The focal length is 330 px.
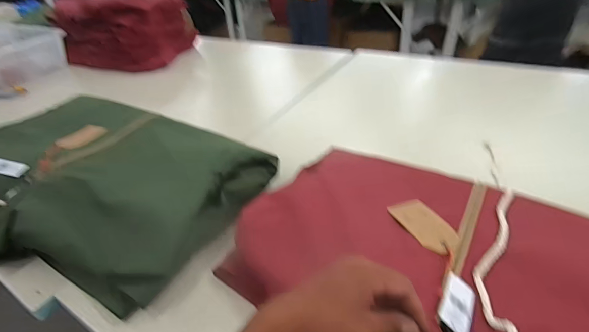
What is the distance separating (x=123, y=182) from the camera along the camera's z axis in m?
0.60

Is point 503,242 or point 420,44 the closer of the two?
point 503,242

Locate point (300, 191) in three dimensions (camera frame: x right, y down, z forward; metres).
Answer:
(0.008, 0.039, 0.511)

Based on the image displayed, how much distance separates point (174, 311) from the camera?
44.7cm

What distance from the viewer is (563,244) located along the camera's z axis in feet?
1.46

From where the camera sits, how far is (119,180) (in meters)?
0.60

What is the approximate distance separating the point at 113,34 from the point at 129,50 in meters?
0.09

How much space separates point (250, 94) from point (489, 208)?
1.22 m

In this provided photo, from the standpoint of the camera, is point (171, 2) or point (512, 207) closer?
point (512, 207)

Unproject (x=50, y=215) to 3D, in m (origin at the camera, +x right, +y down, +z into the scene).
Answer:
(-0.375, 0.075, 0.480)

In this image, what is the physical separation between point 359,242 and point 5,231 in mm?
535

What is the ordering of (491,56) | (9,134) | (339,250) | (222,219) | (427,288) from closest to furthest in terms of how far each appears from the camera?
(427,288) → (339,250) → (222,219) → (9,134) → (491,56)

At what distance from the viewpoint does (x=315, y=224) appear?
482mm

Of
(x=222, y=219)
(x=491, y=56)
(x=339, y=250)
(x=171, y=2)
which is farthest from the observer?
(x=491, y=56)

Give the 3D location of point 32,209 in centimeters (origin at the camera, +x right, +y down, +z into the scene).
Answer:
(-40.8, 6.8, 48.4)

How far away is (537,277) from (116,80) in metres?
1.43

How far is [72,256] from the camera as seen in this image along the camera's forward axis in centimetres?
46.6

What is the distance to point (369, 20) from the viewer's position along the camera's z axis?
2694 millimetres

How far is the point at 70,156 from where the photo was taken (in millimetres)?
580

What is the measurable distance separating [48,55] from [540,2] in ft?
7.37

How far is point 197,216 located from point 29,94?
1111 millimetres

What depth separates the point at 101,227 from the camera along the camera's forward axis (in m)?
0.50

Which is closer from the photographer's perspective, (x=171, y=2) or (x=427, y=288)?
(x=427, y=288)
